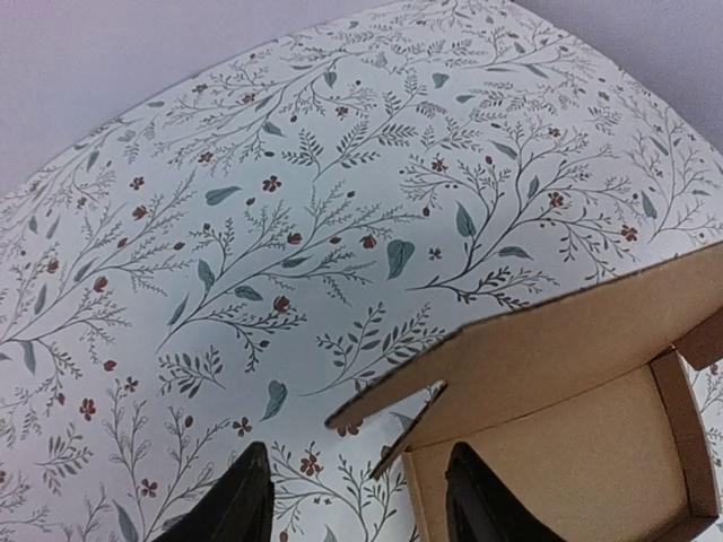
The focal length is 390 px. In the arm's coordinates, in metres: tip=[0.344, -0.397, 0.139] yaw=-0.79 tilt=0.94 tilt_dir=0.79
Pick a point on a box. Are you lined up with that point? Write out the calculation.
Box: at (571, 435)
Spot straight below the gripper: (364, 462)
Offset right in the picture ≈ 0.135 m
Offset up in the picture ≈ 0.006 m
Picture right, in the arm's axes = (cos(yaw), sin(yaw)) = (cos(-0.79), sin(-0.79)) = (0.704, -0.710)
Picture up, in the arm's axes = (-sin(yaw), cos(yaw)) = (0.710, 0.704)
Move = offset right · picture right + offset up · picture up = 0.135 · (0.704, -0.710) + 0.006 · (0.710, 0.704) = (0.099, -0.092) m
New position = tip + move = (0.344, -0.397) + (0.099, -0.092) = (0.443, -0.489) m
Length of the move = √(0.099² + (-0.092)²) = 0.135 m
Lined up (within 0.02 m)? 0.135 ≥ 0.02, so no
